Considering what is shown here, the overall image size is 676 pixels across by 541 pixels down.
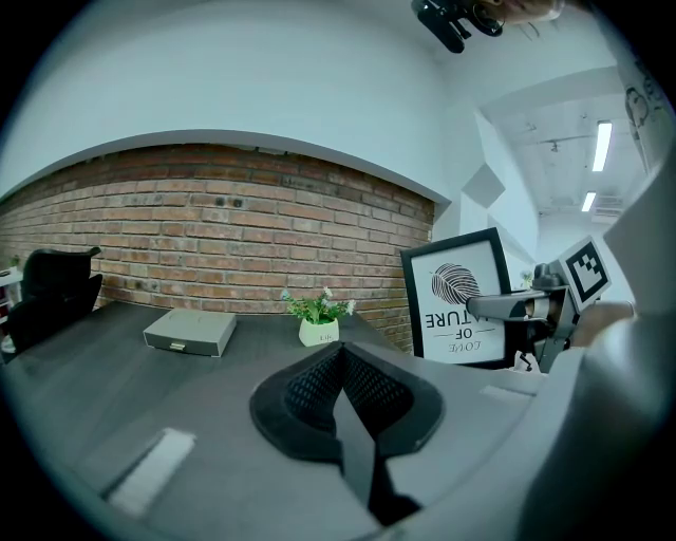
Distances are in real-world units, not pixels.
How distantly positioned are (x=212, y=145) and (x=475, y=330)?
943mm

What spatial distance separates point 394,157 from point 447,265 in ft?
2.005

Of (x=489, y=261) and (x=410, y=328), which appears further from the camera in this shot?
(x=410, y=328)

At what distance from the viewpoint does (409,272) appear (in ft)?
0.787

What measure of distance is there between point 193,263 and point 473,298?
802 mm

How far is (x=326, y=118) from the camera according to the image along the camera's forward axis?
465mm

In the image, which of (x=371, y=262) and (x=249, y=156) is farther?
(x=371, y=262)

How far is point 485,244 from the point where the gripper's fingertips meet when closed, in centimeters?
22.4

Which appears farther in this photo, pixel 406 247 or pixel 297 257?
pixel 406 247

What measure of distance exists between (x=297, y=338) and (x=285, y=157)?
0.685m

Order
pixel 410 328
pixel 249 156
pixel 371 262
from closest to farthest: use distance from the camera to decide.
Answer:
1. pixel 249 156
2. pixel 371 262
3. pixel 410 328

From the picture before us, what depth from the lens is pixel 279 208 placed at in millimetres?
582

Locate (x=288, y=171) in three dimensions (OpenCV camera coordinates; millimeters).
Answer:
(-209, -387, 572)

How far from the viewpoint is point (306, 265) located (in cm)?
65.4

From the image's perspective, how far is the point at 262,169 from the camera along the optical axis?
532mm

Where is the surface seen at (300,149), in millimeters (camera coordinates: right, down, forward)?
(-148, -435, 500)

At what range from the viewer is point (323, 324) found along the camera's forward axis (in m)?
0.447

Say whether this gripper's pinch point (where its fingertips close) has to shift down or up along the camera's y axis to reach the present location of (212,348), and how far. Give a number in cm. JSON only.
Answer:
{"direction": "down", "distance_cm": 14.7}

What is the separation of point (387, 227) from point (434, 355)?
0.668 metres

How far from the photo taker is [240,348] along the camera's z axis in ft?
1.226

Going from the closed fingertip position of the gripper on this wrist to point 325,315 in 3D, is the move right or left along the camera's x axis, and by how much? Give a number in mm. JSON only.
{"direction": "left", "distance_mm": 55}

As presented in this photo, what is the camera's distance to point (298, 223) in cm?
61.8

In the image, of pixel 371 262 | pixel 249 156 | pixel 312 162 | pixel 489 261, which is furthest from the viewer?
pixel 371 262

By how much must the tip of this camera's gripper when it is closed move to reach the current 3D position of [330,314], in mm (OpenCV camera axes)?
(-41, 94, 378)

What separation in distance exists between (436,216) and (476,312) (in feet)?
3.011

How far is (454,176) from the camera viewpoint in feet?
2.416

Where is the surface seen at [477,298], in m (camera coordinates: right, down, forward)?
(0.187, 0.042, 0.176)
